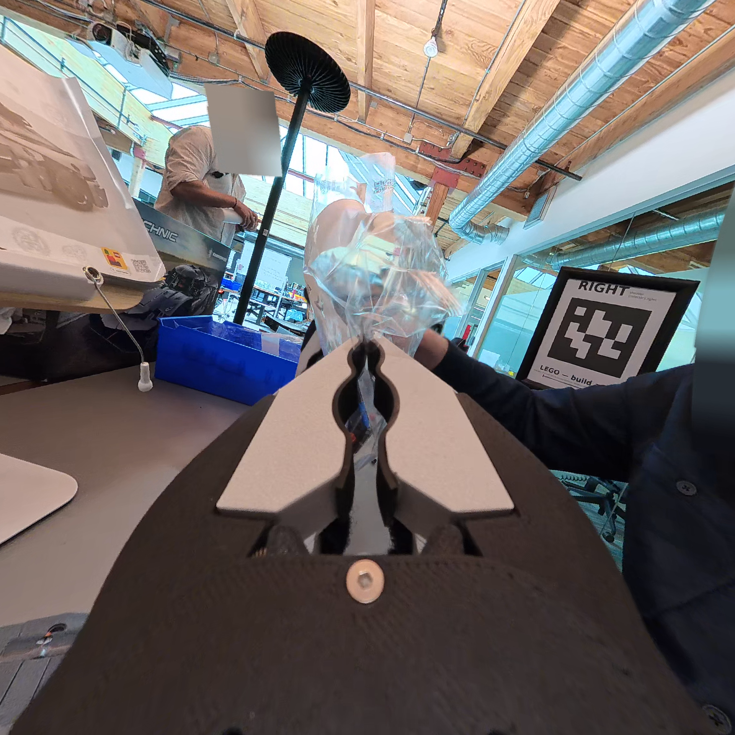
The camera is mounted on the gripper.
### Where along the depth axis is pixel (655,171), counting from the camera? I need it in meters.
2.23

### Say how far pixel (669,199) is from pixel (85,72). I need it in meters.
7.24

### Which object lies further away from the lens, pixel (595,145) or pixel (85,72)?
pixel (85,72)

